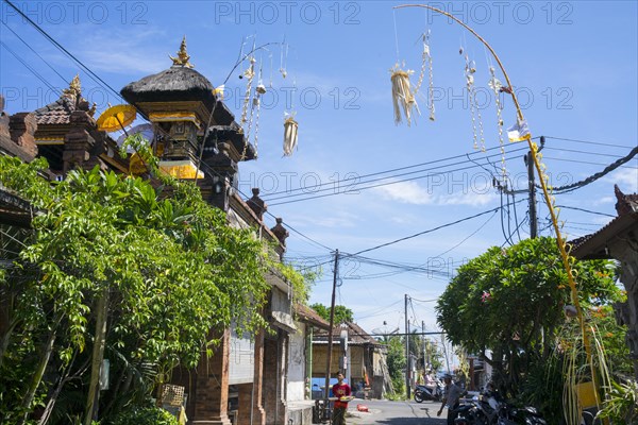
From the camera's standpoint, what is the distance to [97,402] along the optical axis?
8094 millimetres

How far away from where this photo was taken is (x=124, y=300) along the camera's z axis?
23.5ft

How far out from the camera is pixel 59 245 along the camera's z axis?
6273 mm

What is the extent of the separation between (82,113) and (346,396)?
10563 millimetres

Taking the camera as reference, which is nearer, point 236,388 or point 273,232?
point 236,388

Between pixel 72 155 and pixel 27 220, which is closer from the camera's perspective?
pixel 27 220

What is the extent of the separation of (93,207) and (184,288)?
149 cm

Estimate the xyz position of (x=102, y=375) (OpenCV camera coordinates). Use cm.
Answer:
(-278, 209, 805)

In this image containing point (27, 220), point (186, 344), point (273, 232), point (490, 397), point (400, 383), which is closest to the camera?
point (27, 220)

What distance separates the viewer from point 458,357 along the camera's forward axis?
28.3m

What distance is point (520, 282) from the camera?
14.2 meters

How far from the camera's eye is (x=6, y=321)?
321 inches

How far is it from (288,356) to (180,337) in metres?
13.3

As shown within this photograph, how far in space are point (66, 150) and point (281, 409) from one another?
11.0 meters

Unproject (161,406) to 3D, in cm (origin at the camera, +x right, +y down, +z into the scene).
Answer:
(-265, 326, 1054)

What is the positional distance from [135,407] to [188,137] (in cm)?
731

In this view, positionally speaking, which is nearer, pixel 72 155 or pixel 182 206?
pixel 182 206

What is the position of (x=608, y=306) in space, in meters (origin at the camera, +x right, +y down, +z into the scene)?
(7.16, 2.33, 15.50)

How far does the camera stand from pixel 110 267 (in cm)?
652

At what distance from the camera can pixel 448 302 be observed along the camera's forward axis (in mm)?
19266

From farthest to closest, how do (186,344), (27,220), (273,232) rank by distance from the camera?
1. (273,232)
2. (186,344)
3. (27,220)

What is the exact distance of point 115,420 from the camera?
8906 millimetres

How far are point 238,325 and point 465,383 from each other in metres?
26.9
